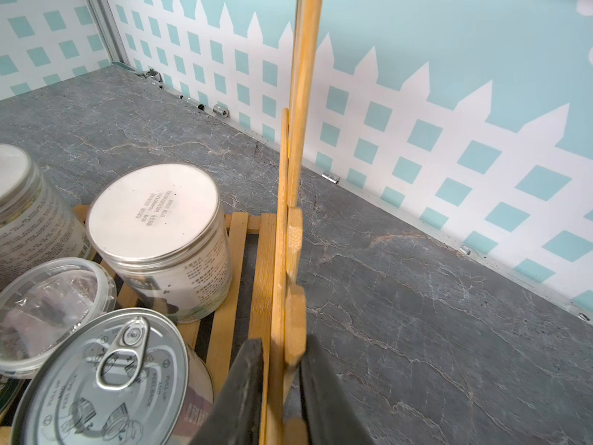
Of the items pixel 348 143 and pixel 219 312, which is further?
pixel 348 143

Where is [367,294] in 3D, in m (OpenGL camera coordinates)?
(0.075, -0.072, -0.274)

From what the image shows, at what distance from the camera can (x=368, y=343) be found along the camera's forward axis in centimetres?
24.4

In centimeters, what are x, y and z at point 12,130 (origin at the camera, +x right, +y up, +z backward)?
(-47.7, 14.3, -38.3)

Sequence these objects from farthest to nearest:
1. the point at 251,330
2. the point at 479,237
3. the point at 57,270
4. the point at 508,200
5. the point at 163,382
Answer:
1. the point at 479,237
2. the point at 508,200
3. the point at 251,330
4. the point at 57,270
5. the point at 163,382

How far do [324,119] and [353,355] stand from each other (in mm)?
296

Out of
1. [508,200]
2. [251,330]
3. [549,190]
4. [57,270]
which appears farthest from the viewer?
[508,200]

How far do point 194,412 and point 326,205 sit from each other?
10.29 inches

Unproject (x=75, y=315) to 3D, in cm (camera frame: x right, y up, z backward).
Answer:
(-14.7, -5.7, -15.8)

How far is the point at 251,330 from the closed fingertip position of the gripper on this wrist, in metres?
0.137

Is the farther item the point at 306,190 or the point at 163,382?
the point at 306,190

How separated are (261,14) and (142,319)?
38.3 centimetres

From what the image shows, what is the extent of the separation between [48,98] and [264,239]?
0.536 metres

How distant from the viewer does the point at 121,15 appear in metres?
0.516

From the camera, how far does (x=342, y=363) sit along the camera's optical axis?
0.759 ft

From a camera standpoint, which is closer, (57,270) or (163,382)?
(163,382)

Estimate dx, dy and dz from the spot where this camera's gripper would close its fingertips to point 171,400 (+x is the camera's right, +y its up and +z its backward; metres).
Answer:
(-0.055, -0.032, -0.023)

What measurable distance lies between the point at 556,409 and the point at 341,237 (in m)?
0.228

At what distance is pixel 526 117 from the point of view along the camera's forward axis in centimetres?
25.2

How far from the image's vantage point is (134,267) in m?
0.147

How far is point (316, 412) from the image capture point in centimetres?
6.4

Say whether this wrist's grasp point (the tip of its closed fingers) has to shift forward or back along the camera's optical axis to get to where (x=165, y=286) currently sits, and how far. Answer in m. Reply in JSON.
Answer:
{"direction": "forward", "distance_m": 0.072}

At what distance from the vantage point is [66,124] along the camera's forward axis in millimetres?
406

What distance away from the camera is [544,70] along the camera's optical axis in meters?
0.227

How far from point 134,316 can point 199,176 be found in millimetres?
97

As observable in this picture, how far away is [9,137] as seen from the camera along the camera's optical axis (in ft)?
1.219

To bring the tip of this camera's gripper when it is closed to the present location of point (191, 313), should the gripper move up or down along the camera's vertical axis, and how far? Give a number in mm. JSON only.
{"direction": "down", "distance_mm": 22}
